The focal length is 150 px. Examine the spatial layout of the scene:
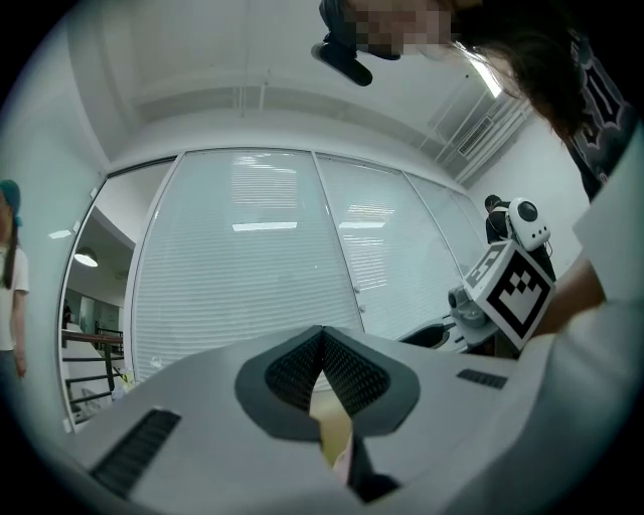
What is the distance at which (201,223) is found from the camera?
659 millimetres

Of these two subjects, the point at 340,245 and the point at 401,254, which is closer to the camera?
the point at 340,245

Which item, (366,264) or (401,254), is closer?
(366,264)

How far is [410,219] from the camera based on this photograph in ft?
3.860

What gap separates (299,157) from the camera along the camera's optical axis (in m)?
1.109

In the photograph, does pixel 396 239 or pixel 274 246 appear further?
pixel 396 239

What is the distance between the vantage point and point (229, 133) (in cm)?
105.7

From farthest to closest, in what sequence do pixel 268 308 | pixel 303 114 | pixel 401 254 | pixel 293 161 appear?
pixel 303 114
pixel 293 161
pixel 401 254
pixel 268 308

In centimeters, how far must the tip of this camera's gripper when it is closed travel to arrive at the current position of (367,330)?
66.7

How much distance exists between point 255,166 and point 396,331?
136.1cm

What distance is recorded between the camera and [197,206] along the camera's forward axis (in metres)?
0.689

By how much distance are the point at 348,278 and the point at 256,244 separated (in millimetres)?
488

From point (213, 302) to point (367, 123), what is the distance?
9.816 feet

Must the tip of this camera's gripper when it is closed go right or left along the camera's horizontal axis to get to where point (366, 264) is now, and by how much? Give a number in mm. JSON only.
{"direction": "right", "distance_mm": 248}

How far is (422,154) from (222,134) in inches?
131.25

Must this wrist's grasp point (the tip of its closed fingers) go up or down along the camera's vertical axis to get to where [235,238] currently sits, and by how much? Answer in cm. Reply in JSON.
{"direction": "up", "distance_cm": 12.6}

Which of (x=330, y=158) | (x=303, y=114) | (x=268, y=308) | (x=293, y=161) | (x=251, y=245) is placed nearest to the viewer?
(x=268, y=308)

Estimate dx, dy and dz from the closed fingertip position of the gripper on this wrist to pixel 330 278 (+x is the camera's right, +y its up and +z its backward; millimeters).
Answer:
(36, -66, -624)

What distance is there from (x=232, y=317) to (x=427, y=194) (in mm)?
2139

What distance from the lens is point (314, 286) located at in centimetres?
69.3

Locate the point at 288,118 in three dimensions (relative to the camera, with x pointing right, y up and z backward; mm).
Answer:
(-404, 1659, -1466)

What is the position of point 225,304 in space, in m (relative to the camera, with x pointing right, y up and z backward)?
(-0.394, -0.209, -0.550)

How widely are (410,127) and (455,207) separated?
163.1 centimetres

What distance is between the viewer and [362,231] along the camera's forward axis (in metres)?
0.938

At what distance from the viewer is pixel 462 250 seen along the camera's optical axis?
49.90 inches

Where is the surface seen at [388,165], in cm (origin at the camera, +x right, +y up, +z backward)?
(76.1, 99.9, -149.1)

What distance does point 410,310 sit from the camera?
0.781 metres
